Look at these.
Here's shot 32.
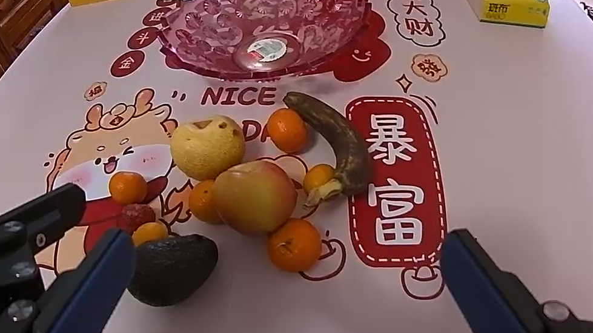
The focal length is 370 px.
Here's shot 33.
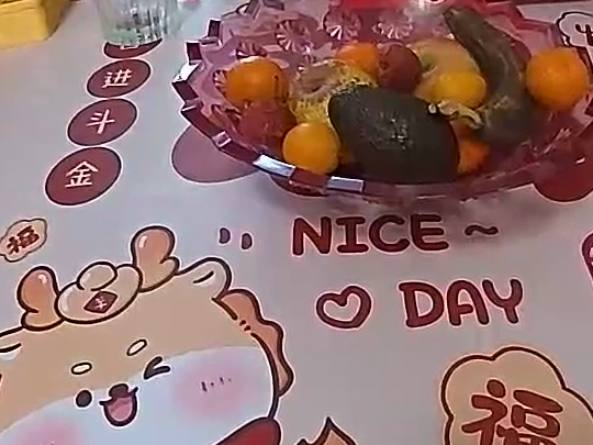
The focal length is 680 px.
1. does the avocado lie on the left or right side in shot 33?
right
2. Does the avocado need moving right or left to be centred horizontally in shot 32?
right
